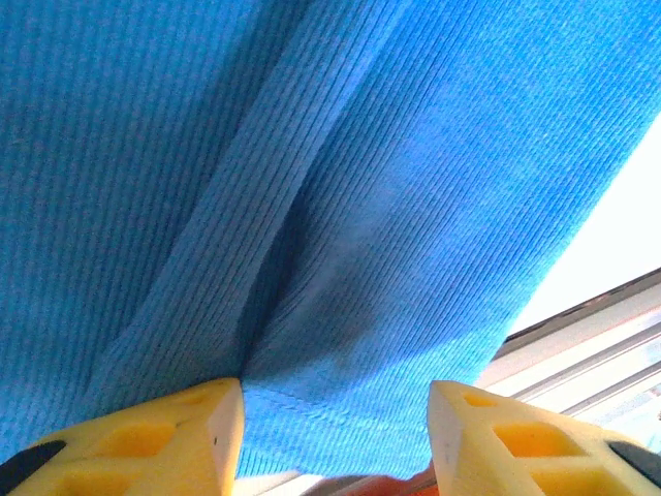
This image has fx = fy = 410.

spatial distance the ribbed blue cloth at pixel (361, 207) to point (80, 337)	0.06 meters
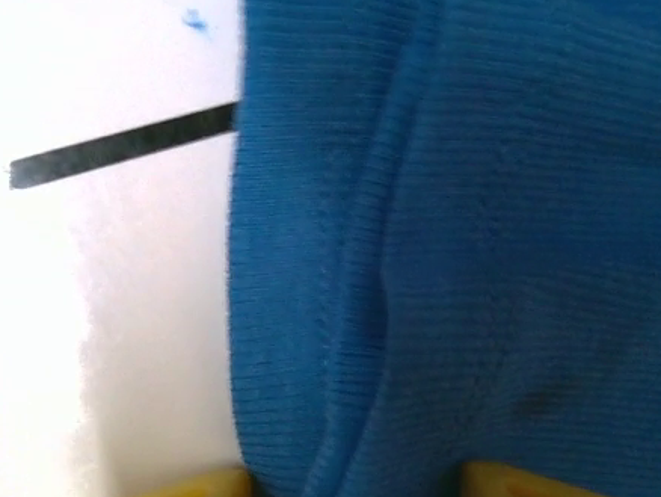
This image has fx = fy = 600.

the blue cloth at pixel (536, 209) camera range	0.09 meters
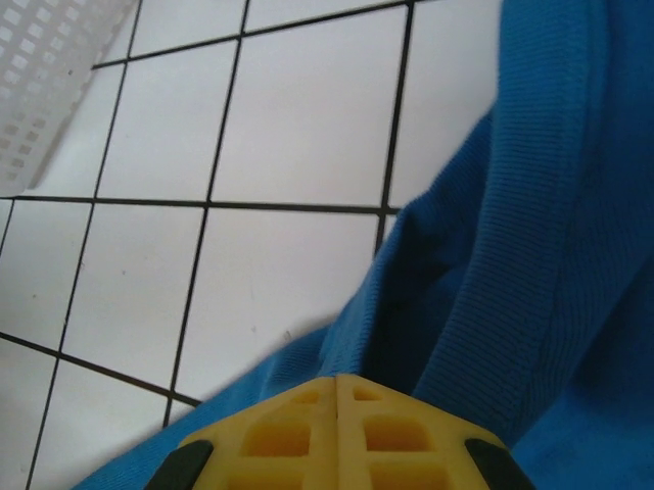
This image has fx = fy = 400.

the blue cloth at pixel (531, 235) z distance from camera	0.11 meters
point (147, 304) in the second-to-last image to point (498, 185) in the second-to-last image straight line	0.05 meters
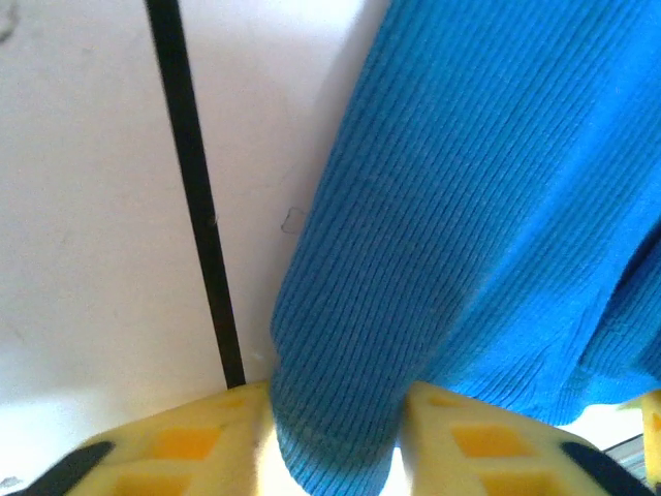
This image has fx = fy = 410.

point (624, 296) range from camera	0.11 meters
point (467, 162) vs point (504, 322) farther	Point (504, 322)
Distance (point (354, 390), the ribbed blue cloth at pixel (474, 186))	0.04 meters
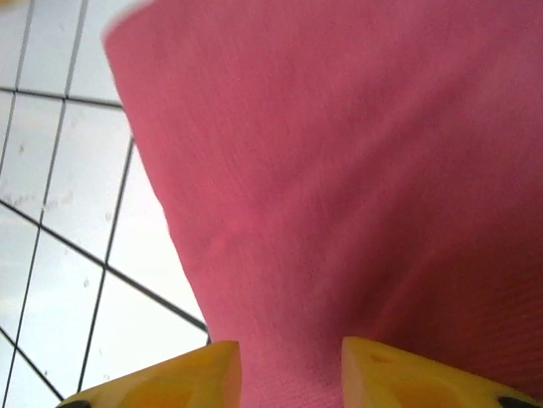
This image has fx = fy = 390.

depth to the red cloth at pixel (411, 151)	0.13 meters
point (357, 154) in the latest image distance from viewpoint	0.14 meters
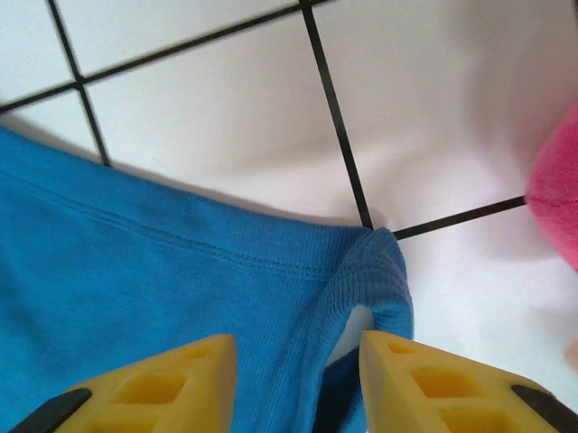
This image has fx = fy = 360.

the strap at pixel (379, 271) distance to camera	0.13 meters
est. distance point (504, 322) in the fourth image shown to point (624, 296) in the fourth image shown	0.04 meters
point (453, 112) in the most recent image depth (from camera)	0.14 meters
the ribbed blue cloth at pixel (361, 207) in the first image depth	0.09 meters
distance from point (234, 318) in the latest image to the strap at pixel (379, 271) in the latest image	0.07 meters
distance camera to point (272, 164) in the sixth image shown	0.15 meters
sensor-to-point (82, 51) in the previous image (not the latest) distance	0.29 meters
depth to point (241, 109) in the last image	0.15 meters
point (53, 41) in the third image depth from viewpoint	0.25 meters
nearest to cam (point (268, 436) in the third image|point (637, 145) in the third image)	Point (268, 436) in the third image
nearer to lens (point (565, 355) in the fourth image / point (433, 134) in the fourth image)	Point (433, 134) in the fourth image
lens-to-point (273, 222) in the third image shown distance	0.20 meters
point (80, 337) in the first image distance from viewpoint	0.08 meters
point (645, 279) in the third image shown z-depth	0.11 meters
